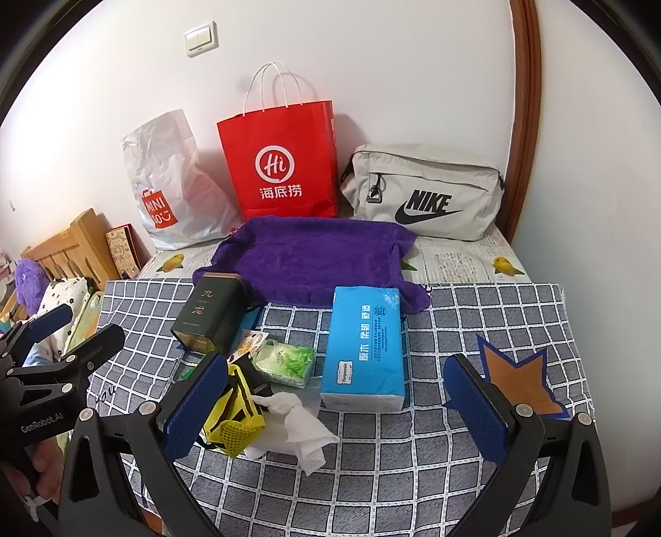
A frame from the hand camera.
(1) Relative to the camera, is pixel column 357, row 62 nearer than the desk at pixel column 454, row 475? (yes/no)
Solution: no
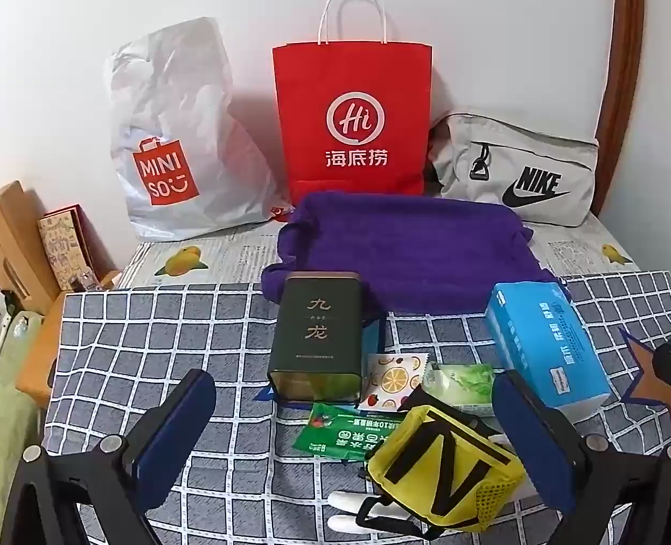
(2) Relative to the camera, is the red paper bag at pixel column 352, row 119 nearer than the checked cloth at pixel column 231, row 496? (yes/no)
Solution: no
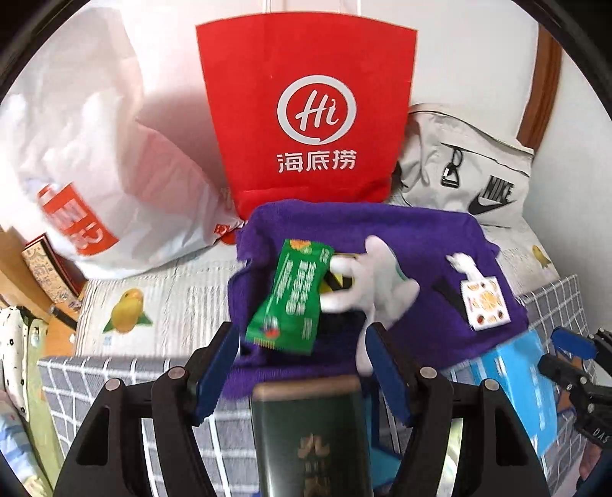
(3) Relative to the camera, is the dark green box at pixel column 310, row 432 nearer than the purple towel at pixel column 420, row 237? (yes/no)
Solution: yes
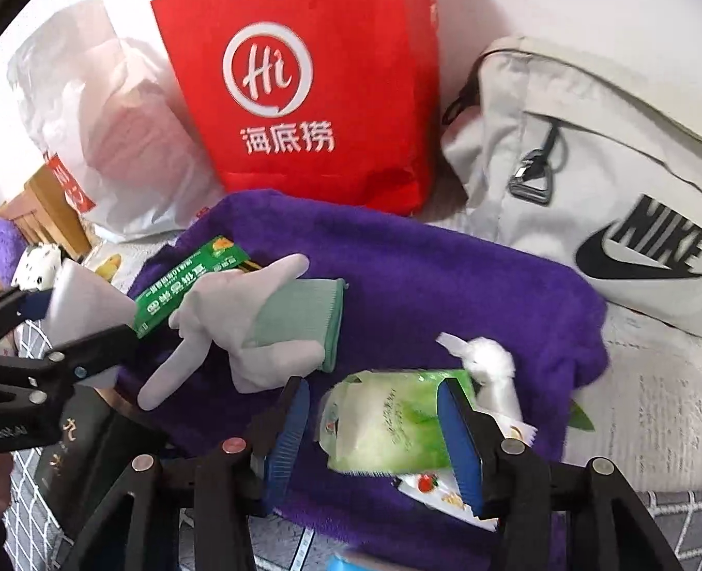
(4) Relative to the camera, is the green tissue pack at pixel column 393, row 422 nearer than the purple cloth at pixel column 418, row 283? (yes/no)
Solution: yes
